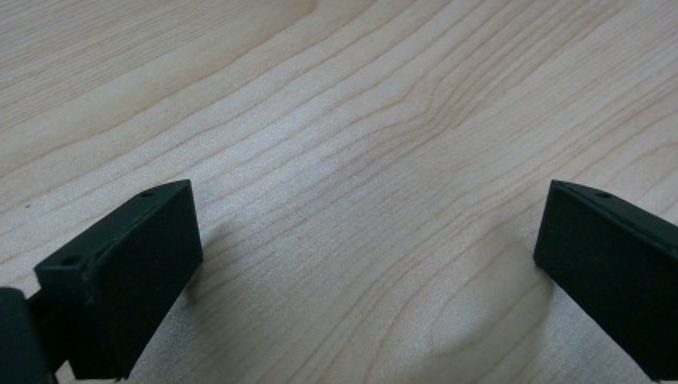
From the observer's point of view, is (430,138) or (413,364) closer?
(413,364)

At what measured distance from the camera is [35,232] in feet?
0.314

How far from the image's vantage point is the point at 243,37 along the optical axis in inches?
4.99

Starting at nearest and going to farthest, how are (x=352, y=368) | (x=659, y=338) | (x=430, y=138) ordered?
(x=659, y=338) → (x=352, y=368) → (x=430, y=138)

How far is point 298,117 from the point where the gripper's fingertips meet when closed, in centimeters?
3.9

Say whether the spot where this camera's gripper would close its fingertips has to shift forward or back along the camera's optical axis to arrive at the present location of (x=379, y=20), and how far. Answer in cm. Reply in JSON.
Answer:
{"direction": "forward", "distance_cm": 1.9}

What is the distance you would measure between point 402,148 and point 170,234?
0.070 metres

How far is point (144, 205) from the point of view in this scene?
0.069 metres

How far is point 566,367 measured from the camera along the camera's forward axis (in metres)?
0.084

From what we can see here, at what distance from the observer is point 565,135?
11.2 cm

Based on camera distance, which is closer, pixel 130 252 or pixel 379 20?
pixel 130 252

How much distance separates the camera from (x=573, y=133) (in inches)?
4.41

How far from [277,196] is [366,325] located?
0.142ft

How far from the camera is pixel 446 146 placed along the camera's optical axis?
10.9cm

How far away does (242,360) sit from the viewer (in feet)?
0.275

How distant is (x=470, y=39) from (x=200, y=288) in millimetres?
124

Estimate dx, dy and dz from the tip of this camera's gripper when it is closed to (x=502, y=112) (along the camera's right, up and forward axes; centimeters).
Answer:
(4.4, 3.3, 0.2)

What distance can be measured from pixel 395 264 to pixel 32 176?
11.0 centimetres

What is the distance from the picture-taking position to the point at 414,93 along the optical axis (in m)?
0.117

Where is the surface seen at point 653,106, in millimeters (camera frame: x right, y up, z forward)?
(107, 29, 117)

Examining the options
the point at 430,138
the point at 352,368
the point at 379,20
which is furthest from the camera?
the point at 379,20

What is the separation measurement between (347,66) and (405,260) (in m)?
0.070

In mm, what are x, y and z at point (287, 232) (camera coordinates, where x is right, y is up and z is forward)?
(-14, -12, 97)

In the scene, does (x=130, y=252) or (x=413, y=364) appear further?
(x=413, y=364)

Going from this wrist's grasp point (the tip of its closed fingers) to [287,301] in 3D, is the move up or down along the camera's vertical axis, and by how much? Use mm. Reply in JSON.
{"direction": "down", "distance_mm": 22}

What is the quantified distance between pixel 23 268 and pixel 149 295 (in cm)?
5.5

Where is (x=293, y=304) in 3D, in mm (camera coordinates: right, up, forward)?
(-11, -29, 89)
